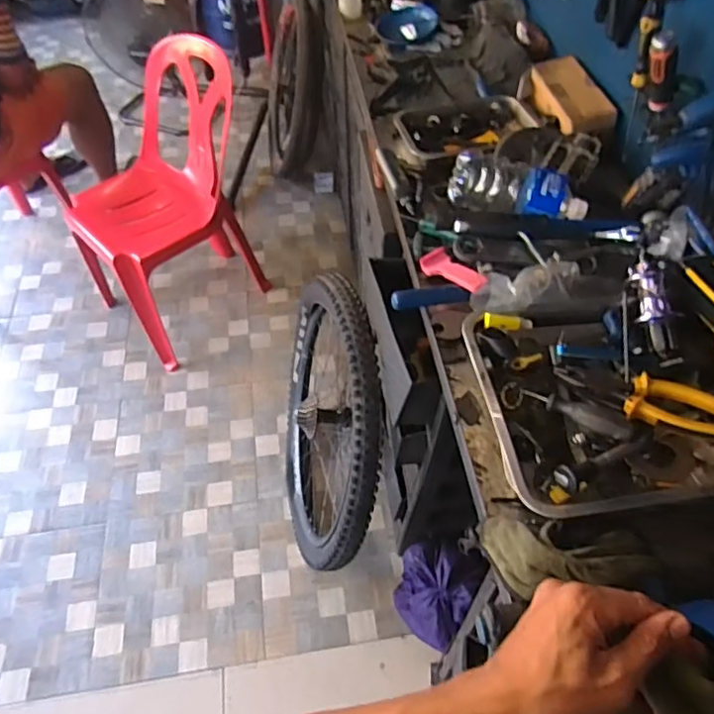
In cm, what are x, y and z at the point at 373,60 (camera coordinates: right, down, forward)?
(3.8, -65.5, 131.5)

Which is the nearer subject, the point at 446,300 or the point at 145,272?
the point at 446,300

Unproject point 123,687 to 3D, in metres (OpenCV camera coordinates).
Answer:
(-0.525, 0.745, 1.339)

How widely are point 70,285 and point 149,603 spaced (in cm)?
121.1

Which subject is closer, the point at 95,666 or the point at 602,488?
the point at 602,488

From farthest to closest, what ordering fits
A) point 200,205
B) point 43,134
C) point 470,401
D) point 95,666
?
1. point 43,134
2. point 200,205
3. point 95,666
4. point 470,401

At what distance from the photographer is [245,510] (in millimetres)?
1594

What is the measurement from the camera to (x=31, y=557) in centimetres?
153.8

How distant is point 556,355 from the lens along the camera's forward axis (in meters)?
0.72

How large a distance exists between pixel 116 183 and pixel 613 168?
1.41 meters

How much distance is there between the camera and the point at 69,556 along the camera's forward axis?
5.061ft

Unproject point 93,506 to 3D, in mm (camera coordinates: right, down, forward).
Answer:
(-713, 406, 1619)

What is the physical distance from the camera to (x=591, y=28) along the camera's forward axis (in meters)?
1.07

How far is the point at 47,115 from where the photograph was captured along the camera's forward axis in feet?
6.07

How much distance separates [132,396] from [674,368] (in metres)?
1.55

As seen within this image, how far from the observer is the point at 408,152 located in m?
1.10

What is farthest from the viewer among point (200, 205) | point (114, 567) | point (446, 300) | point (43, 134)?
point (43, 134)

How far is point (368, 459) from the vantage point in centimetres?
108.4

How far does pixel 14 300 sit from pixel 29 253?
0.25 m

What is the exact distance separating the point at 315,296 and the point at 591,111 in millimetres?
708

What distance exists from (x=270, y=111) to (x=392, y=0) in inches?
48.06

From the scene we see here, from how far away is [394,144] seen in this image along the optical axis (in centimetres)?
115.9
